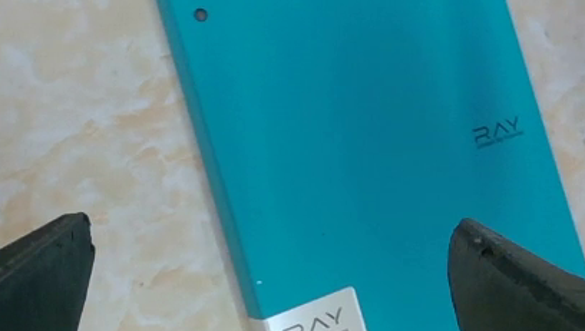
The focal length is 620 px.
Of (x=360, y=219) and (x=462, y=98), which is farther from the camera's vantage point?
(x=462, y=98)

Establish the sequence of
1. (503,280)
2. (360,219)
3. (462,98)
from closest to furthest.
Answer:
(503,280), (360,219), (462,98)

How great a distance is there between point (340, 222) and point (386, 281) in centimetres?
4.6

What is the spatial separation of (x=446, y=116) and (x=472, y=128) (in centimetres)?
2.1

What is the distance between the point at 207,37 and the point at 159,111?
50 millimetres

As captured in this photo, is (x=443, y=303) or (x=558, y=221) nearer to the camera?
(x=443, y=303)

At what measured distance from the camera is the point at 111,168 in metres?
0.344

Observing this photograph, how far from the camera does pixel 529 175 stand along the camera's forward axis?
1.395ft

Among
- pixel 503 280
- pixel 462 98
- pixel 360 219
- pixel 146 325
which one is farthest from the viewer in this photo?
pixel 462 98

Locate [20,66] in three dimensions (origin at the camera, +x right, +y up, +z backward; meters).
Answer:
(-0.150, 0.054, -0.333)

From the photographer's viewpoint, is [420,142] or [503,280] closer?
[503,280]

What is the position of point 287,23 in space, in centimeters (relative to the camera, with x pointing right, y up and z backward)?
(-0.4, 8.5, -36.9)

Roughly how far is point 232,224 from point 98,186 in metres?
0.078

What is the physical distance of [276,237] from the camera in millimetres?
351

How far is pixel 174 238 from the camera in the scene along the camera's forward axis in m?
0.352

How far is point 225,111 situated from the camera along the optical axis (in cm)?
34.9

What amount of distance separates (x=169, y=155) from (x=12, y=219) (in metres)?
0.092

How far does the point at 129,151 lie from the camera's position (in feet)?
1.142

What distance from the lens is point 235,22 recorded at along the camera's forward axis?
357mm

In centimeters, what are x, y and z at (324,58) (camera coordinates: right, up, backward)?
(1.9, 6.5, -37.6)

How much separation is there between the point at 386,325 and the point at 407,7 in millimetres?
200

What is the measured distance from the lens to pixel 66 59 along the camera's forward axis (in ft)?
1.119

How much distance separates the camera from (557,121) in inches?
17.70
